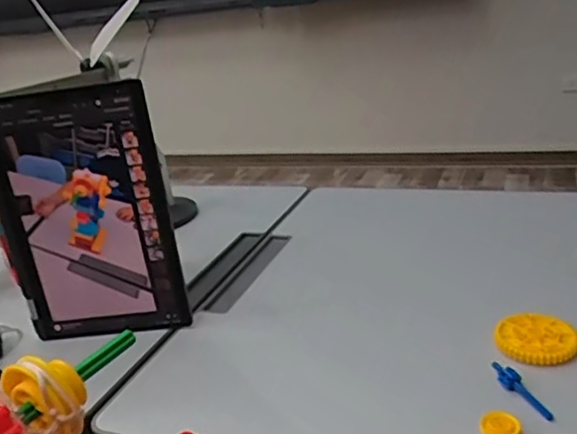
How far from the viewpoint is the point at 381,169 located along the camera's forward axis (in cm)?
283.5

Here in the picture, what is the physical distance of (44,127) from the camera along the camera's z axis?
2.144 feet

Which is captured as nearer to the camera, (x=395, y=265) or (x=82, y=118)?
(x=82, y=118)

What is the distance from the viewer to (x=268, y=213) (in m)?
1.124

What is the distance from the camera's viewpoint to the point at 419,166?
2669 mm

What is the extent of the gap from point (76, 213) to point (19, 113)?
12.6cm

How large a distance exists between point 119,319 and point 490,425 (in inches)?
17.59

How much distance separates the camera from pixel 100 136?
2.156 feet

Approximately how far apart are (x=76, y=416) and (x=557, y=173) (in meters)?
2.359

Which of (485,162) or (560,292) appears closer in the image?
(560,292)

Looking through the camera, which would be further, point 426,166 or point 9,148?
point 426,166

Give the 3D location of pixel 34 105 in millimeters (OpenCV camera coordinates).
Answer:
(-275, -120, 644)

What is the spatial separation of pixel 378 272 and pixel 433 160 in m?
1.665

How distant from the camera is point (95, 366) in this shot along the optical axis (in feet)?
0.728

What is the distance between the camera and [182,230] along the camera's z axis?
43.51 inches

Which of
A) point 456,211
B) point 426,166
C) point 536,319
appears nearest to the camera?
point 536,319

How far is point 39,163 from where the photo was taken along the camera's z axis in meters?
0.667

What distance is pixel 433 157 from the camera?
2.607m

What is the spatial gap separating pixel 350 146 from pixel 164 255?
2.221 metres

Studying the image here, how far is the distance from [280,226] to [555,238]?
1.373ft

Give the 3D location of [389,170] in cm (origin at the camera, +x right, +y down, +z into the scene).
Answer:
(46.8, -21.5, 277.5)

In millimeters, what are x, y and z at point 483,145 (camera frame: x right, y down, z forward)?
(795, -290, 2454)

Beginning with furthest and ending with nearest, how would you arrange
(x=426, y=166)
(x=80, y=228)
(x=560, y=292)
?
(x=426, y=166) → (x=560, y=292) → (x=80, y=228)
